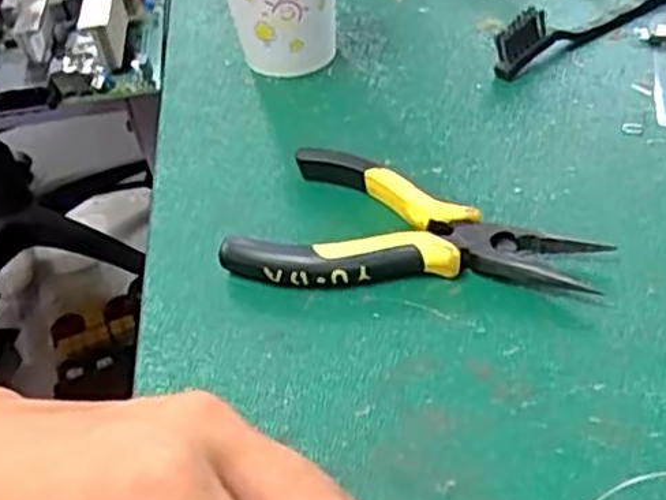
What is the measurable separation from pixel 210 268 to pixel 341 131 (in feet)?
0.406

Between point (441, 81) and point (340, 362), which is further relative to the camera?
point (441, 81)

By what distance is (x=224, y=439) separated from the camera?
8.28 inches

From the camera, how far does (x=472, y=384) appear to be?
11.71 inches

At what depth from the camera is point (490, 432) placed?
282 millimetres

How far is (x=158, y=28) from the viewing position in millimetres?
545

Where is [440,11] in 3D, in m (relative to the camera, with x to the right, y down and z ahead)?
(0.069, -0.153, 0.529)

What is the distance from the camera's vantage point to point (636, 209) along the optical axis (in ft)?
1.185

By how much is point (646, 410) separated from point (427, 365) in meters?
0.079

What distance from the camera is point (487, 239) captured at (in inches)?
13.30

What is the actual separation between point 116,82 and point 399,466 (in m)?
0.309

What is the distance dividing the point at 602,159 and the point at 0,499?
300mm

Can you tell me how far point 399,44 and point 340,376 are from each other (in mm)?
254

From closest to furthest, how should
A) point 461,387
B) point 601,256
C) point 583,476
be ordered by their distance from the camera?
point 583,476 → point 461,387 → point 601,256

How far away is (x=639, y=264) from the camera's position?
0.332 m

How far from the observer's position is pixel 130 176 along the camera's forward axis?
171.1cm

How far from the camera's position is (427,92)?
455 millimetres

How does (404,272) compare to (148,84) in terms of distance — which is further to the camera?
(148,84)

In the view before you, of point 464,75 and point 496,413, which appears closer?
point 496,413

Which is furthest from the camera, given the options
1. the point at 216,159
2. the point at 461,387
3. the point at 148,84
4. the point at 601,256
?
the point at 148,84

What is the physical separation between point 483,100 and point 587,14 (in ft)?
0.398

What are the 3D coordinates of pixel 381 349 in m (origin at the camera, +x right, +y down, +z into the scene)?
(0.019, 0.037, 0.315)

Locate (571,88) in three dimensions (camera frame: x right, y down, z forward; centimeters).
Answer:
(12.9, -8.8, 44.2)
